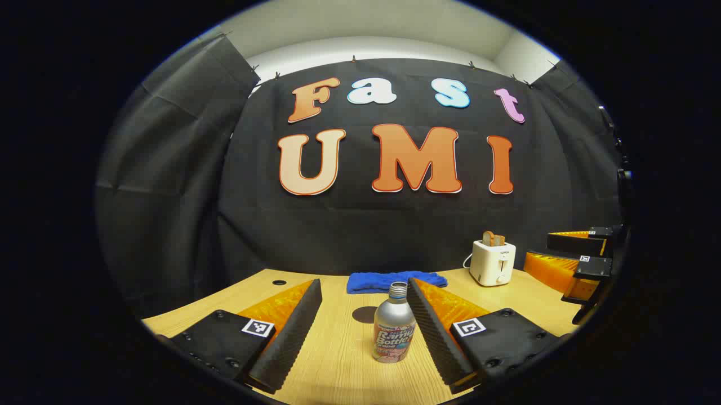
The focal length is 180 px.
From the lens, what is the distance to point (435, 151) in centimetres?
65.9

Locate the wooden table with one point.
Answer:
[338, 360]

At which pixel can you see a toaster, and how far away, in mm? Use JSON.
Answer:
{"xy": [493, 262], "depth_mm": 433}

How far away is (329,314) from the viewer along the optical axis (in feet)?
1.270

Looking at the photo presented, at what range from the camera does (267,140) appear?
2.475 ft

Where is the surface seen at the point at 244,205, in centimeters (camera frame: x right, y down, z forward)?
(-53.1, -0.4, 71.0)

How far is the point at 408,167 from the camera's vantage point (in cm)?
66.5

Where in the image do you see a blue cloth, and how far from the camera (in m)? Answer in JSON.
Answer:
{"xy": [387, 279], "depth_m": 0.585}

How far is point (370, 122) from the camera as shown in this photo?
698 mm

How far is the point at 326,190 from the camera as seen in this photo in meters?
0.697

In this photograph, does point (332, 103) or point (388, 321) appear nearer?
point (388, 321)

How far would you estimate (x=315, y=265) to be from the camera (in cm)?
69.6

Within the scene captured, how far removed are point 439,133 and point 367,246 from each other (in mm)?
620

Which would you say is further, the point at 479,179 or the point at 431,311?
the point at 479,179

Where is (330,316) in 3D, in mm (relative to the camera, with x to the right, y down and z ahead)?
(-74, 322, 373)

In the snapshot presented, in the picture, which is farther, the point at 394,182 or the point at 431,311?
the point at 394,182

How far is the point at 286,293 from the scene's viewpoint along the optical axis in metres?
0.113

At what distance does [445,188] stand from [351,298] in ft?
1.878

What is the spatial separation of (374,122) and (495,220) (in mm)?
709

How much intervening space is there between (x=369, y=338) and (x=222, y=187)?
91.8cm

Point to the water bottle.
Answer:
(394, 323)
